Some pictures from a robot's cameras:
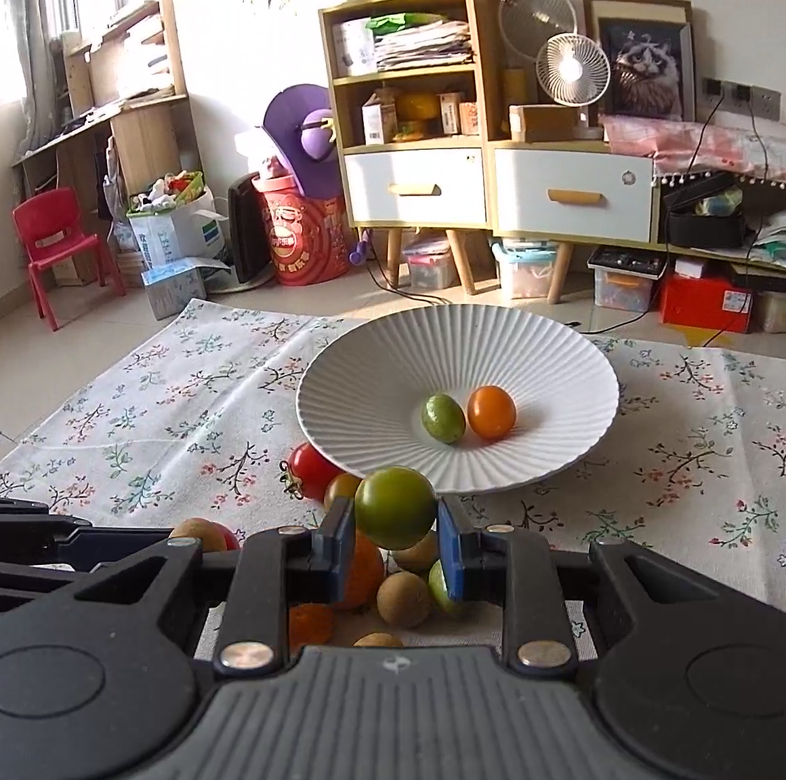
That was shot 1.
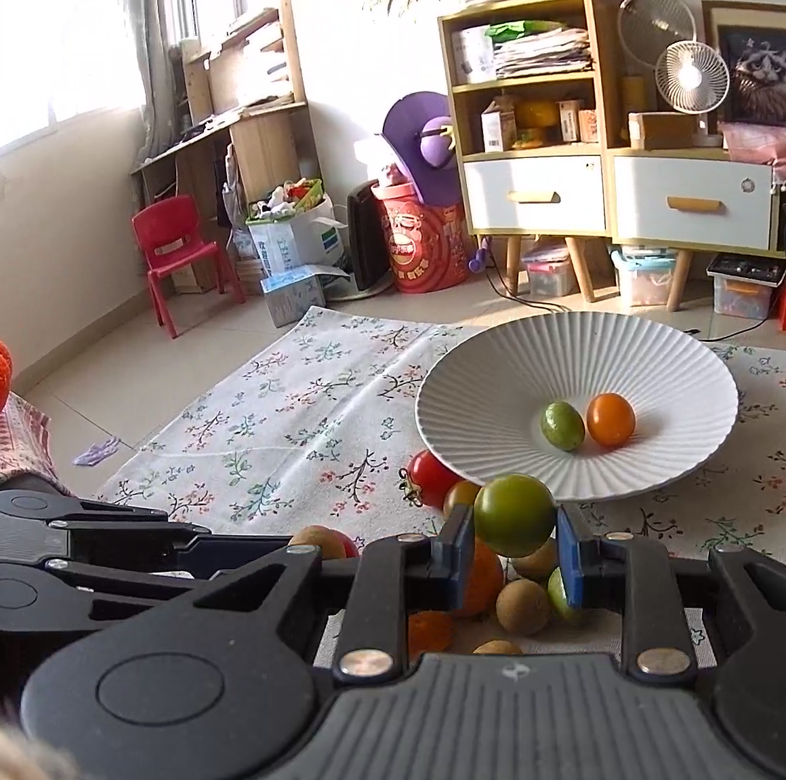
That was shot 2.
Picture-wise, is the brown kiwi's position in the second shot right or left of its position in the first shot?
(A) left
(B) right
(B) right
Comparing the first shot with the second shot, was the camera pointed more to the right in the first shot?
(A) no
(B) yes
(B) yes
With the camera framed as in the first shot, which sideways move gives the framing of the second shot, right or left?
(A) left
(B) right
(A) left
